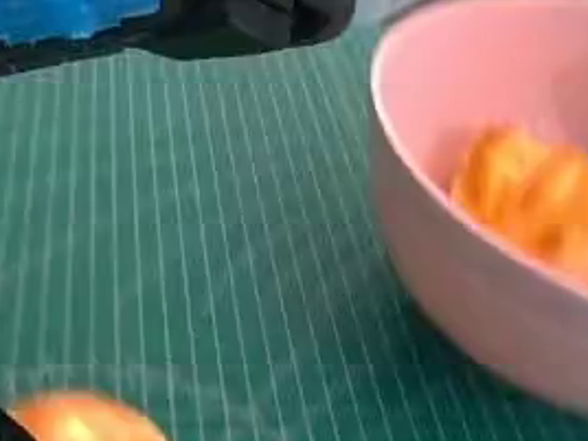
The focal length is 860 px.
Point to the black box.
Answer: I don't see any black box in this image.
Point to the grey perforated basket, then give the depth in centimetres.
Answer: I don't see the grey perforated basket anywhere in the frame.
